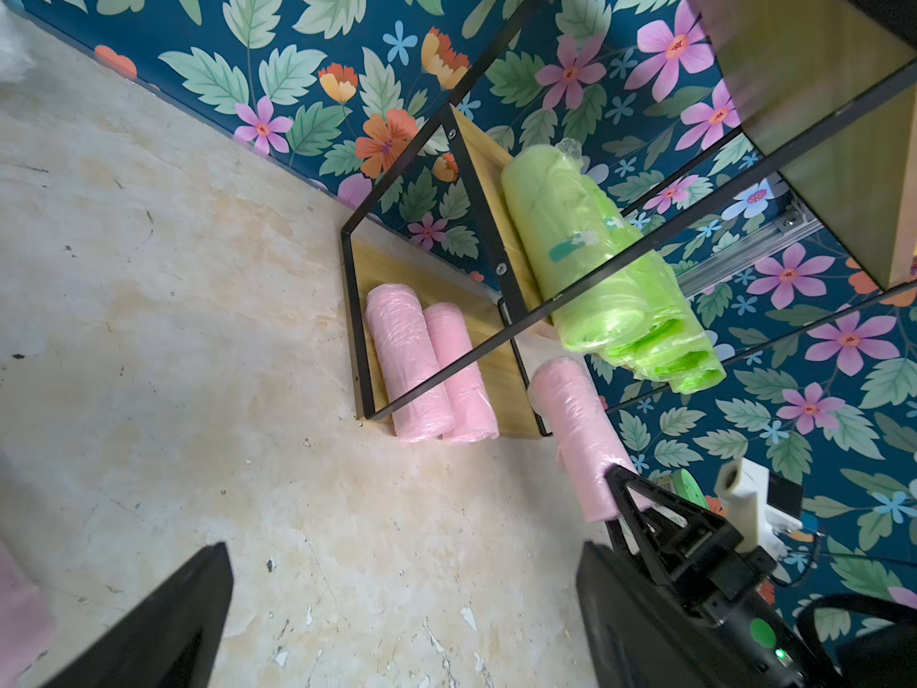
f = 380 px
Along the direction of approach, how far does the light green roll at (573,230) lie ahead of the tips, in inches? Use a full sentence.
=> The axial distance from the jaws to the light green roll at (573,230) is 7.1 in.
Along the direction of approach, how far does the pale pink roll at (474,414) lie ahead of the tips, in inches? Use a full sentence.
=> The axial distance from the jaws to the pale pink roll at (474,414) is 8.9 in.
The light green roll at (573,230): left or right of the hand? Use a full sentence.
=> The side of the gripper that the light green roll at (573,230) is on is the right.
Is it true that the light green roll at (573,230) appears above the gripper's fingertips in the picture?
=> Yes.
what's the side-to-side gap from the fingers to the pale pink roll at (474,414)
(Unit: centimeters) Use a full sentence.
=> Lining my fingers up with the pale pink roll at (474,414) takes a sideways move of 5.7 cm right.
